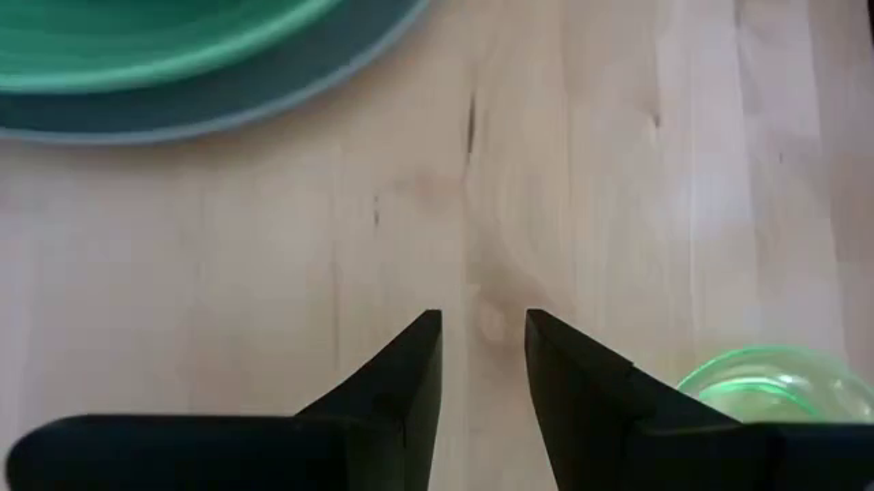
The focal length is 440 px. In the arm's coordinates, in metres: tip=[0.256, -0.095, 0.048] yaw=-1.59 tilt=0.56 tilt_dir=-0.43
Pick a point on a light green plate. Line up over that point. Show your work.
Light green plate: at (126, 56)
Going straight down, the gripper lands at: (431, 324)
Error right in the image ≈ -0.099 m
Error up in the image ≈ 0.080 m
Image right, in the arm's axes = (cos(yaw), sin(yaw)) = (cos(-1.59), sin(-1.59)) = (-0.019, -1.000)
Image up, in the arm's axes = (-sin(yaw), cos(yaw)) = (1.000, -0.019)
Move = error right × image right + error up × image up = -0.099 × (-0.019, -1.000) + 0.080 × (1.000, -0.019) = (0.082, 0.097) m
Target = tip + move = (0.256, -0.095) + (0.082, 0.097) = (0.338, 0.002) m
Length of the move = √(0.082² + 0.097²) = 0.127 m
Lined up before moving (within 0.02 m)? 0.127 ≥ 0.02, so no
